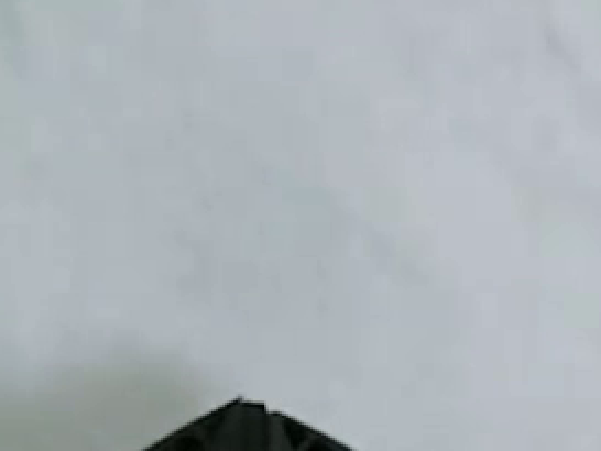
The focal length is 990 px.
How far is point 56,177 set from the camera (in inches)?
6.26

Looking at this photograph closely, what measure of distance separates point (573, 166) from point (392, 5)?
0.126 feet

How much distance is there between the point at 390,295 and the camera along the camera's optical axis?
0.493 ft

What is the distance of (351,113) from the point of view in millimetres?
158

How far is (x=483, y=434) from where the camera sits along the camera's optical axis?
5.68 inches

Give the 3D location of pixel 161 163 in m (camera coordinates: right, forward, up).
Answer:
(-0.022, 0.158, 0.010)

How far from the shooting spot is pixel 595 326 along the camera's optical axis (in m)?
0.147

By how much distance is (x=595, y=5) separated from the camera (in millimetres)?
158

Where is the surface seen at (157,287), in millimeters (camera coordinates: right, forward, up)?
(-22, 154, -10)

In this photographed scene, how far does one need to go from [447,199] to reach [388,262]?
0.53 inches

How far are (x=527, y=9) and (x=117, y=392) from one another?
0.087 m

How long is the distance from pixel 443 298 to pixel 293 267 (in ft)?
0.077

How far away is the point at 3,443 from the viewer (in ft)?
0.495

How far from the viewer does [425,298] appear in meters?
0.150

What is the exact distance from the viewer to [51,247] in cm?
15.7

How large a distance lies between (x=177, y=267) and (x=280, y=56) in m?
0.037

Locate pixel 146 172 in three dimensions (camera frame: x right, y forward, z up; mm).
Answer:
(-24, 158, 8)

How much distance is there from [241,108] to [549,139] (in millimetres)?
48
